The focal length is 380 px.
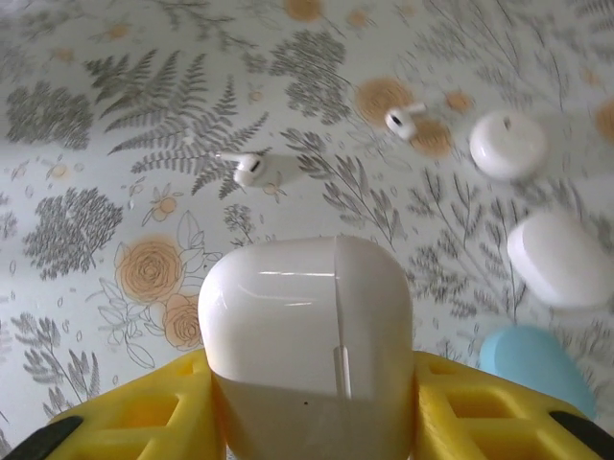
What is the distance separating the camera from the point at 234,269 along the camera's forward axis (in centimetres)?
7.6

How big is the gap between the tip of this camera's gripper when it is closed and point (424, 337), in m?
0.14

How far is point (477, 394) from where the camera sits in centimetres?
7.1

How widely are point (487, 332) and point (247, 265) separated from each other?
0.19 m

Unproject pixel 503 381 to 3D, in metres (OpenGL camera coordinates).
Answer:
(0.038, -0.030, -0.073)

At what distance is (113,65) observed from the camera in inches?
10.94

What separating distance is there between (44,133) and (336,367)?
28.5 cm

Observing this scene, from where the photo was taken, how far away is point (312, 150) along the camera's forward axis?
25.6 cm

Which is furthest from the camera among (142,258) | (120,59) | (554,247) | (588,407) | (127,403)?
(120,59)

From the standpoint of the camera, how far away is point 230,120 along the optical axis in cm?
26.3

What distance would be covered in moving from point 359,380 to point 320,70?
253mm

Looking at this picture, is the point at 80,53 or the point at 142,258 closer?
the point at 142,258

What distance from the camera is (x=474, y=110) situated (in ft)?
0.87

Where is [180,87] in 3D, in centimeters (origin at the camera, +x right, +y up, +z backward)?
(-9.4, 10.4, -27.2)

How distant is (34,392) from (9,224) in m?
0.11

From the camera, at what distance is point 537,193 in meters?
0.25

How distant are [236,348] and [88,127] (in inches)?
10.01

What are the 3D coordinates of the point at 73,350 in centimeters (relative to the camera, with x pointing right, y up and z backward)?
(-13.8, -7.0, -21.6)

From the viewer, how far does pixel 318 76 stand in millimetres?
275

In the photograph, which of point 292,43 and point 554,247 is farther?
point 292,43

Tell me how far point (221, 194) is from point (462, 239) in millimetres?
158

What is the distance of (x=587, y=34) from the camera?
0.942ft

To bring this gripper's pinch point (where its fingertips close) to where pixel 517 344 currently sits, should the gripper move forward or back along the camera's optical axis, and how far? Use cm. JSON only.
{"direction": "forward", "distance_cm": 10.0}

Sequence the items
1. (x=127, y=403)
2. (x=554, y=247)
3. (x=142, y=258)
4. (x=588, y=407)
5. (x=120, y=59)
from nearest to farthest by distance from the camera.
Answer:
(x=127, y=403) < (x=588, y=407) < (x=554, y=247) < (x=142, y=258) < (x=120, y=59)

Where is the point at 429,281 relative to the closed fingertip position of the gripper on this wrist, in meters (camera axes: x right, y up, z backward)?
(0.072, 0.004, -0.135)

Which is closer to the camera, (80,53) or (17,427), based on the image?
(17,427)

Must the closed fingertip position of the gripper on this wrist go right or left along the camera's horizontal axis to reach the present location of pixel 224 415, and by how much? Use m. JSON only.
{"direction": "left", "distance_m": 0.019}
